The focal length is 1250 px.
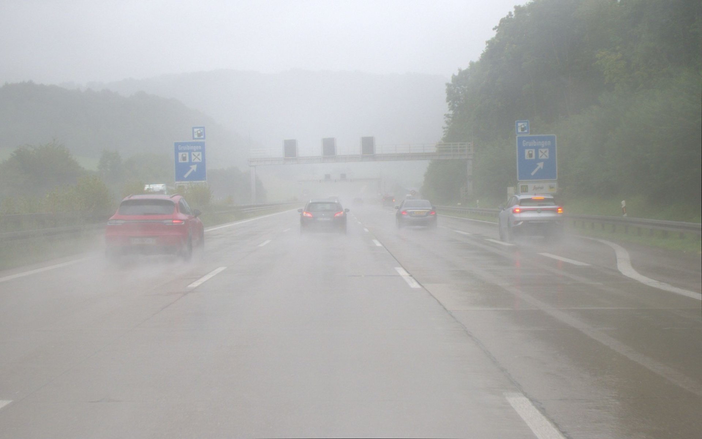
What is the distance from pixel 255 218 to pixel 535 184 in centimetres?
1745

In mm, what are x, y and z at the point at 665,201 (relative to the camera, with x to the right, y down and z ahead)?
(14654, -643, 57878)

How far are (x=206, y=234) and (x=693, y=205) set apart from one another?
34.9 metres

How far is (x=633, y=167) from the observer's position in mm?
55902

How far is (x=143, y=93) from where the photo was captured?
76833 mm

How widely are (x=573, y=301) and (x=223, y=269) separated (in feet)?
71.1

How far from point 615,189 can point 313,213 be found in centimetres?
3498

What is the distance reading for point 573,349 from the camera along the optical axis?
3016 inches

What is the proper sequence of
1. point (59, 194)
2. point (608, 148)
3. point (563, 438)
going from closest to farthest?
point (563, 438), point (59, 194), point (608, 148)

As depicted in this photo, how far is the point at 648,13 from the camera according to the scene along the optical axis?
6735 cm

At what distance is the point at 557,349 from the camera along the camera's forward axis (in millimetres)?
76698

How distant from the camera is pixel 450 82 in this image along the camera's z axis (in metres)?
77.0

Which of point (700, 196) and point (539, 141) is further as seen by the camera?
point (539, 141)

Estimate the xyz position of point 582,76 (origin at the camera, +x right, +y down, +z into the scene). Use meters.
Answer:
(14.30, -8.40, 76.42)

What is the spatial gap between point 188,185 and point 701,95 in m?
37.9

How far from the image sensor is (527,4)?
76429 millimetres

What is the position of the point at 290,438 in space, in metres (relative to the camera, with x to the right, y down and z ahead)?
(-0.36, 1.39, 7.87)

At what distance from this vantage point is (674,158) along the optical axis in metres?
48.3

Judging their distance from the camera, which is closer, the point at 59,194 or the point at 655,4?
the point at 59,194

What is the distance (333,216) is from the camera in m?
46.1

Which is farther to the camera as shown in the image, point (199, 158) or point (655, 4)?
point (199, 158)

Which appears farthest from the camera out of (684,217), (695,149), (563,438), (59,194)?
(684,217)

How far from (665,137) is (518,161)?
30030 mm
